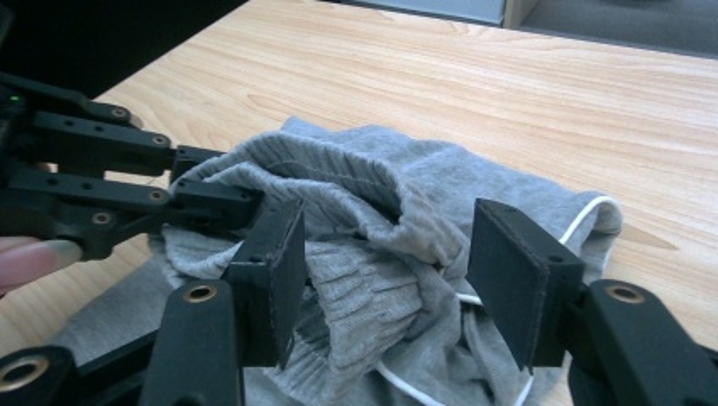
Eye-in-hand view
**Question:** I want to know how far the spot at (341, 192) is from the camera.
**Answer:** 14.0 cm

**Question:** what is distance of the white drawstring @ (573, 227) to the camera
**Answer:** 16.0 cm

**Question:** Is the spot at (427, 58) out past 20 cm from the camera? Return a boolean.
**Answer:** true

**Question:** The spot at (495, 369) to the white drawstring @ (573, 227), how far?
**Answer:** 7.1 cm

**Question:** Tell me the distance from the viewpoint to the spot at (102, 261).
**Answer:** 23.9 cm

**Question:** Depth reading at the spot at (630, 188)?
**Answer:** 21.4 cm

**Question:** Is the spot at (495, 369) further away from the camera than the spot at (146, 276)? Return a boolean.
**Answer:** false

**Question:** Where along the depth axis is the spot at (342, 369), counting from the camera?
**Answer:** 11.7 cm

